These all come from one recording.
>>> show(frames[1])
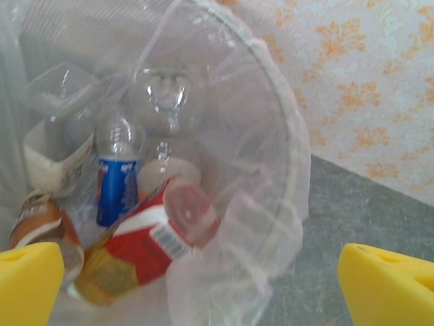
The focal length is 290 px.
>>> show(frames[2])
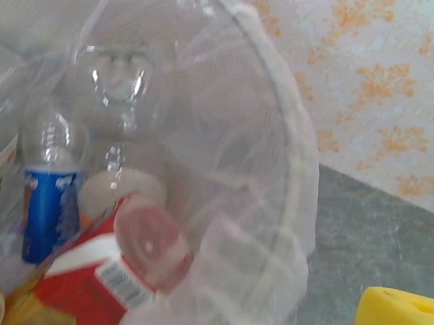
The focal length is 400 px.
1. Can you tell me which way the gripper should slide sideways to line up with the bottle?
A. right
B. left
B.
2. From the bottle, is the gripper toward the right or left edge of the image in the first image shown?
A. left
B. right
B.
